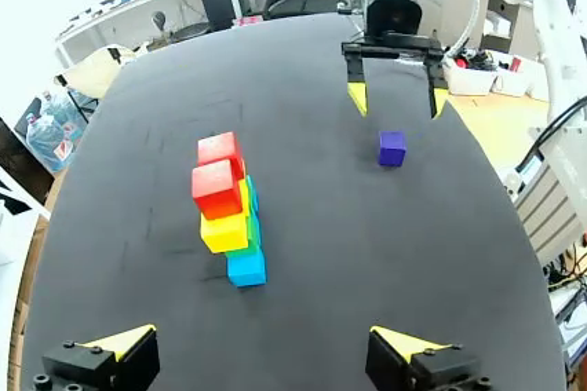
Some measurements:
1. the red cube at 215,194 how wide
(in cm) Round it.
That'd be about 3 cm.
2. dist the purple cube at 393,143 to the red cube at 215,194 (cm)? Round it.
Roughly 23 cm.
